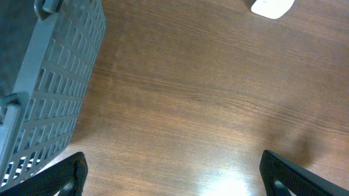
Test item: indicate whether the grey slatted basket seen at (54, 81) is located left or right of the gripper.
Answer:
Left
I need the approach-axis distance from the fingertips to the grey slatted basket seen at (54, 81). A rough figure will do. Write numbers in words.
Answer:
Six inches
